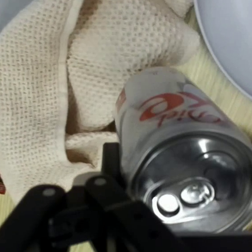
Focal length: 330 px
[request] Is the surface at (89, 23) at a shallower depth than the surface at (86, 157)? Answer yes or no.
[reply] Yes
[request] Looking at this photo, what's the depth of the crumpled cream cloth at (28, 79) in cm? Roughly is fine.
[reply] Approximately 27 centimetres
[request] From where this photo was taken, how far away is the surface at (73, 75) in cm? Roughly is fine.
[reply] Approximately 28 centimetres
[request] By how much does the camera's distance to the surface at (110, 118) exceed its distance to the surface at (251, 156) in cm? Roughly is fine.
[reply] Approximately 13 centimetres
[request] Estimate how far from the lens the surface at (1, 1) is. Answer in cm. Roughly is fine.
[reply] Approximately 27 centimetres
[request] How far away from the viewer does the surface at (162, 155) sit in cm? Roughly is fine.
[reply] Approximately 13 centimetres
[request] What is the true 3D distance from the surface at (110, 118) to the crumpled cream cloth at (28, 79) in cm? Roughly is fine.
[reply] Approximately 8 centimetres
